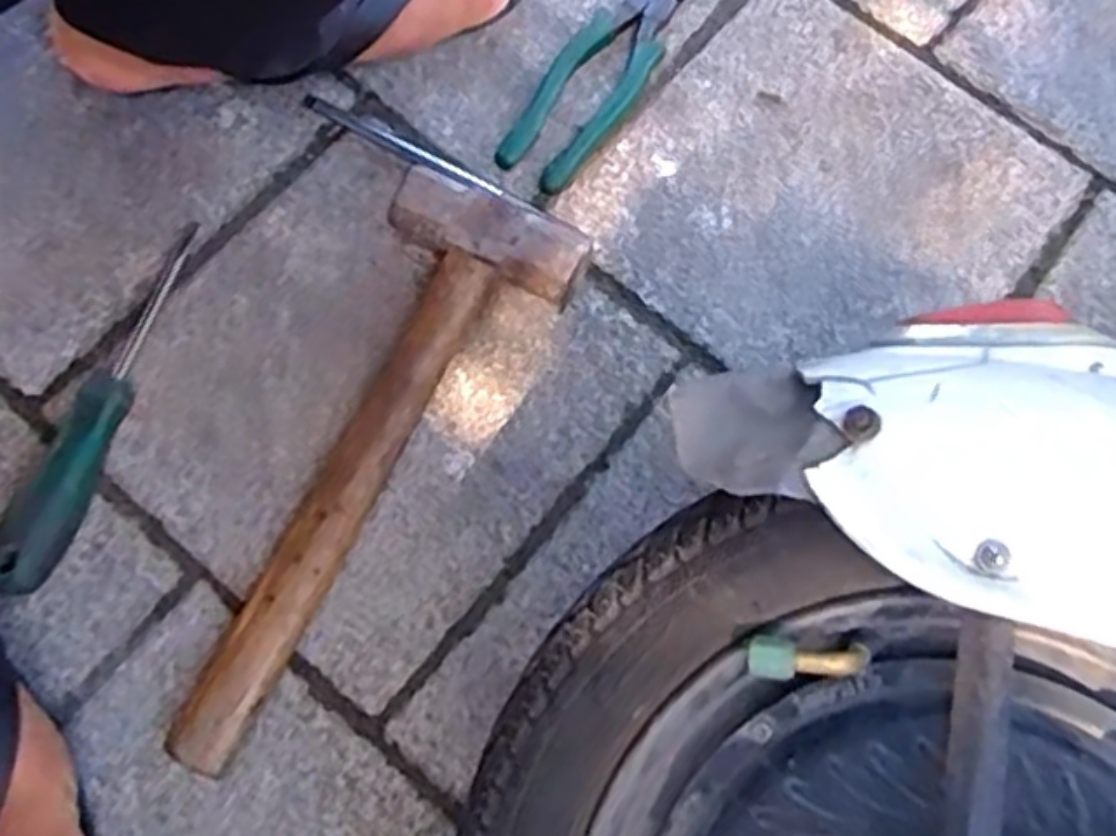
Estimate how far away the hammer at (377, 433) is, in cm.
55.5
